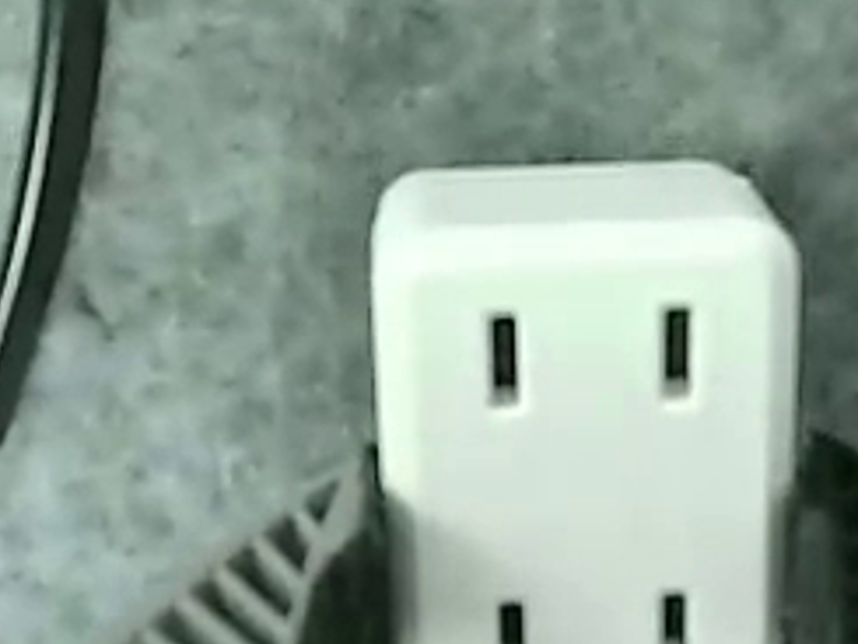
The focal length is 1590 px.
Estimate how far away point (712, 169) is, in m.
0.112
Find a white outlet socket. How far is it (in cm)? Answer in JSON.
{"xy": [590, 400], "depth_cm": 10.4}
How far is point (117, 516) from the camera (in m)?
0.123
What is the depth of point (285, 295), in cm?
11.9
